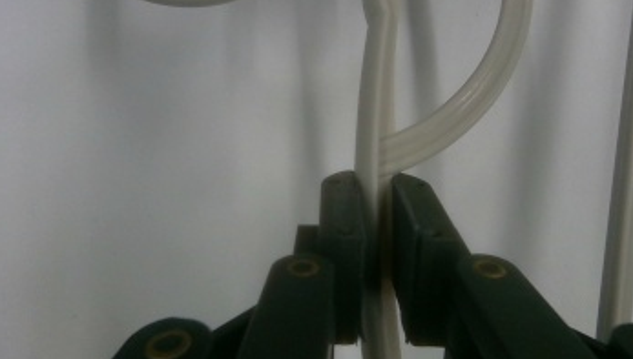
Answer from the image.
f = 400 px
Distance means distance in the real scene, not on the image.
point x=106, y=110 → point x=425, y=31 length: 13.2 cm.
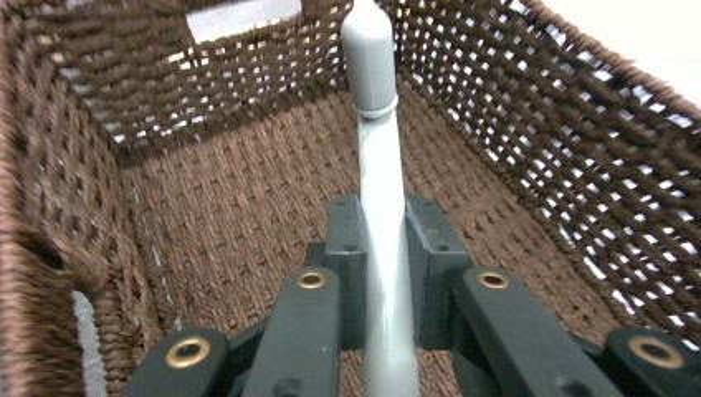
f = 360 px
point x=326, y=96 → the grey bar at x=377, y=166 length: 21.0 cm.
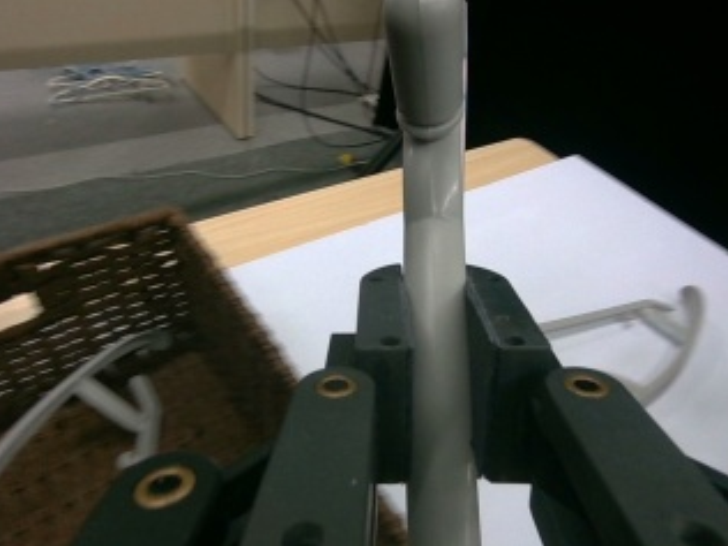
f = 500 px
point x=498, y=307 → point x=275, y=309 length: 35.7 cm.
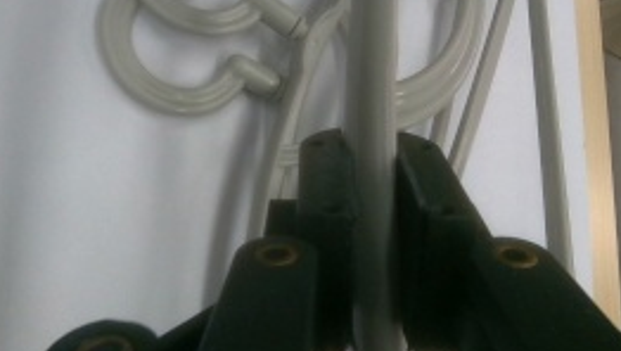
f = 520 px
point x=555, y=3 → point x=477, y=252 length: 41.7 cm.
